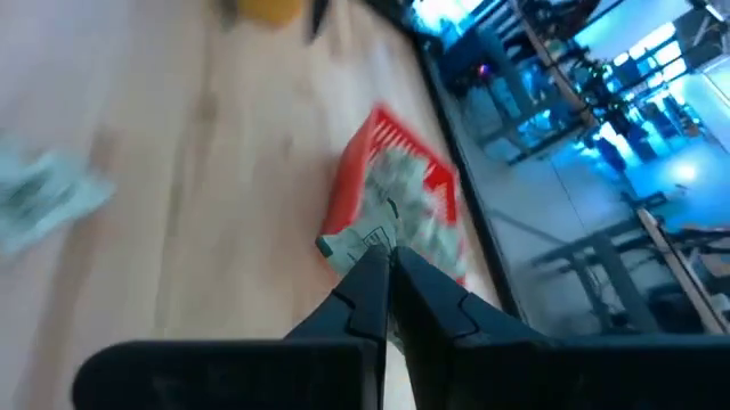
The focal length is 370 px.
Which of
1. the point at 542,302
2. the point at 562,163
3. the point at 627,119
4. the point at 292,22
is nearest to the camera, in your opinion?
the point at 292,22

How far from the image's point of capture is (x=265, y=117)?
29.9 cm

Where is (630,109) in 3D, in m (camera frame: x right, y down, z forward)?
(2.309, -0.801, 3.161)

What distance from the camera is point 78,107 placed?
0.649 ft

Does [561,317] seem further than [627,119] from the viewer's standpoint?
No

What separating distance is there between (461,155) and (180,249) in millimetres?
414

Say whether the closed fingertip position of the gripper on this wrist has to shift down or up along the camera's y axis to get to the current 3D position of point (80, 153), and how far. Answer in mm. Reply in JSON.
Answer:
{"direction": "up", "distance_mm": 44}

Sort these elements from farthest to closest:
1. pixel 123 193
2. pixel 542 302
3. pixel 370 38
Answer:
pixel 542 302
pixel 370 38
pixel 123 193

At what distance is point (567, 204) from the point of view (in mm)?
3342

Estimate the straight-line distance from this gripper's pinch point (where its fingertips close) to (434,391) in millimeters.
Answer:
45

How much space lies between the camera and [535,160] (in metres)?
3.52

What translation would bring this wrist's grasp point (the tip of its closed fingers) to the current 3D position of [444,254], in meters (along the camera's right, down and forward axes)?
(0.053, 0.021, 0.178)

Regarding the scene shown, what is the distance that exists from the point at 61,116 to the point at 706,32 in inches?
160.77

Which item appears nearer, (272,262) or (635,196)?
(272,262)

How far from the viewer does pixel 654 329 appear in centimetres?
215.6

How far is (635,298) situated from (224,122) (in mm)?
2873

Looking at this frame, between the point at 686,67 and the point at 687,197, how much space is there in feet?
3.44

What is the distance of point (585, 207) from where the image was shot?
335.5 centimetres

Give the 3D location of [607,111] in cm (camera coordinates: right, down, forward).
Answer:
(214.2, -80.2, 320.8)

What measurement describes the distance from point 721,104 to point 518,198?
5.545 feet

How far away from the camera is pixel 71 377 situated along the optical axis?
0.15 meters

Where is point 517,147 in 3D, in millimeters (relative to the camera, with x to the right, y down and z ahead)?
(1386, -495, 3300)

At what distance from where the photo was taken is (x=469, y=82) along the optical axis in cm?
323.7

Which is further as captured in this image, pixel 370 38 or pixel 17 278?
pixel 370 38

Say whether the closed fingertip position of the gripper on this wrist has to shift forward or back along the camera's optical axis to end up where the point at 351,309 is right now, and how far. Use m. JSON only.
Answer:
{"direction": "back", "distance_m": 0.041}

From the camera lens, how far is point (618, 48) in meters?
3.05
